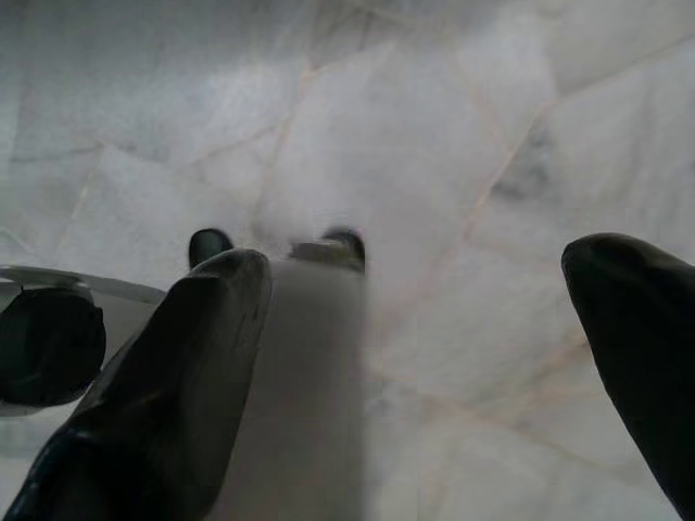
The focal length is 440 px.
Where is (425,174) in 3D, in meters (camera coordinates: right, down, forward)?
(0.107, -0.105, 0.592)

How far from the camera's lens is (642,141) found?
1.869 feet

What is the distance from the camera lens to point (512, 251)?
0.600 m

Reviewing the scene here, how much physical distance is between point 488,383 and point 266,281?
605 millimetres

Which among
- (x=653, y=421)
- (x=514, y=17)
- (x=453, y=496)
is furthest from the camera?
(x=453, y=496)

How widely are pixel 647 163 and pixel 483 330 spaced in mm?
310

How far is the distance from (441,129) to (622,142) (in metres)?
0.239

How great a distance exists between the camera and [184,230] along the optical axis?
0.623 metres

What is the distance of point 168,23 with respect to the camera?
58.2 centimetres

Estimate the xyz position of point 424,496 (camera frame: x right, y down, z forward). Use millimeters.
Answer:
(121, 383, 675)

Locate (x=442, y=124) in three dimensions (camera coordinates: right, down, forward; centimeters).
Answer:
(12.8, -17.0, 58.1)

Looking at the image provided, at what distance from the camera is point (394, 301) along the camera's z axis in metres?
0.622

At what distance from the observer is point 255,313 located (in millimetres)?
90

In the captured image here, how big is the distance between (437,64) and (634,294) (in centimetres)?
55.9

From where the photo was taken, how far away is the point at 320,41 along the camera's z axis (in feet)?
1.883

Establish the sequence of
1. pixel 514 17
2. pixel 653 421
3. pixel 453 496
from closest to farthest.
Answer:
1. pixel 653 421
2. pixel 514 17
3. pixel 453 496

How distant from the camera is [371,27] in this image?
0.568 meters

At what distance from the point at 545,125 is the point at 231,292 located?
598 mm

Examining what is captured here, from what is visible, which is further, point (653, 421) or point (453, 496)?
point (453, 496)

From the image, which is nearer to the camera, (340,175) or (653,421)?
(653,421)

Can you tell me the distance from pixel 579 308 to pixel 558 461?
0.677 m

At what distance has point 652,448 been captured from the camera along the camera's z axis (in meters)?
0.073

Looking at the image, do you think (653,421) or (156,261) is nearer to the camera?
(653,421)
